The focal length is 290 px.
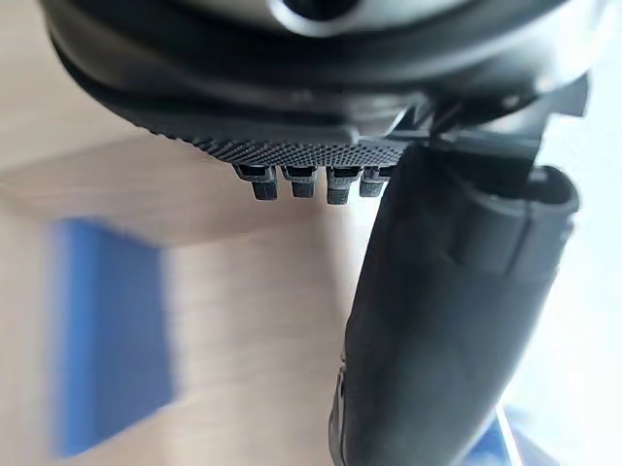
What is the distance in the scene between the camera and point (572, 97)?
1.68 inches

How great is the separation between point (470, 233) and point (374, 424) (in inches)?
2.08

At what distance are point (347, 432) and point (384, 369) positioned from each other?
1.13 inches

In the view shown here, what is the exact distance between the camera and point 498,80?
40mm

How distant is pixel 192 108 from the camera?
1.88 inches

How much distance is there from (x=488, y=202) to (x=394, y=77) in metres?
0.023

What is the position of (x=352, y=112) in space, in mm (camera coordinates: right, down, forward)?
(5, -21, 46)

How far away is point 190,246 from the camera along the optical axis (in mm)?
596

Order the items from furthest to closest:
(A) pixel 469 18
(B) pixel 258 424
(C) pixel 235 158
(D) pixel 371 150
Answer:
1. (B) pixel 258 424
2. (C) pixel 235 158
3. (D) pixel 371 150
4. (A) pixel 469 18

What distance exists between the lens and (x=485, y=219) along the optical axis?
0.149 feet

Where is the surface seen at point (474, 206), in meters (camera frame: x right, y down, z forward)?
(0.024, -0.006, 0.046)

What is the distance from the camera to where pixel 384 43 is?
0.037 m

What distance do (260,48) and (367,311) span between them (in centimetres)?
5.2

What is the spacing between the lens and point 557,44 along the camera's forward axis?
0.037m

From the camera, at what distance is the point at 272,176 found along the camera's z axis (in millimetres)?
131

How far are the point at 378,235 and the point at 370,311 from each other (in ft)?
0.056

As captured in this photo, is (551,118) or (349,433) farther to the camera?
(349,433)

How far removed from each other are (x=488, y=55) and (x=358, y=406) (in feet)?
0.247

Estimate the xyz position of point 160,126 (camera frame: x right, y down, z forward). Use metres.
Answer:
(-0.031, -0.023, 0.056)

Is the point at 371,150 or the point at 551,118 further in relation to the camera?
the point at 371,150

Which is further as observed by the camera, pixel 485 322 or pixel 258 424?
pixel 258 424

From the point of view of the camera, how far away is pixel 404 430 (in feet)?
0.223

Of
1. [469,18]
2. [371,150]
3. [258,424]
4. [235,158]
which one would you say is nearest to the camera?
[469,18]
